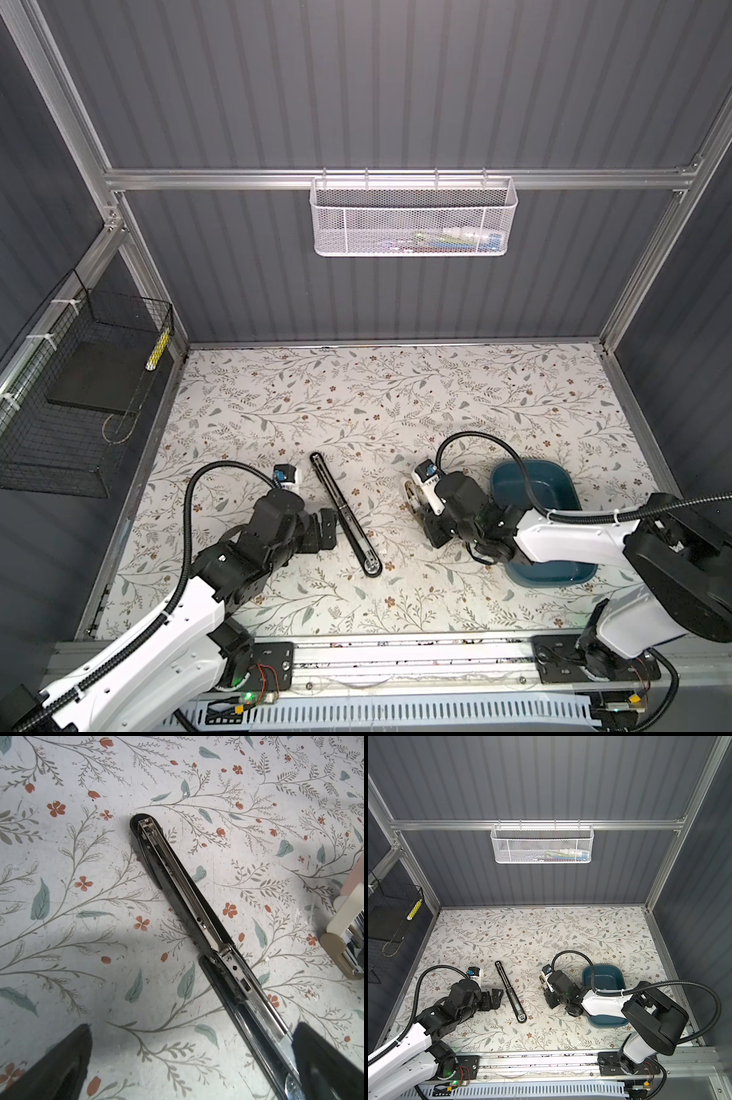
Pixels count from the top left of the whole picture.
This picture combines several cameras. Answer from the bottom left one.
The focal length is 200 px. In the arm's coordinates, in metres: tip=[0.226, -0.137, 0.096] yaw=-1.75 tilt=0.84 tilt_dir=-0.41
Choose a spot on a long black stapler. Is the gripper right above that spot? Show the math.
Long black stapler: at (184, 894)
Where the gripper would land: (164, 1018)
Offset right in the picture ≈ 0.011 m
Offset up in the picture ≈ 0.097 m
Picture right, in the arm's axes = (cos(yaw), sin(yaw)) = (cos(-1.75), sin(-1.75)) = (-0.178, -0.984)
Picture up, in the arm's axes = (-sin(yaw), cos(yaw)) = (0.984, -0.178)
Move = offset right × picture right + offset up × picture up = 0.011 × (-0.178, -0.984) + 0.097 × (0.984, -0.178) = (0.093, -0.028) m
New position = tip + move = (0.226, -0.137) + (0.093, -0.028) = (0.319, -0.165) m
Length of the move = √(0.093² + (-0.028)²) = 0.097 m
Lined up (within 0.02 m)? 0.097 ≥ 0.02, so no
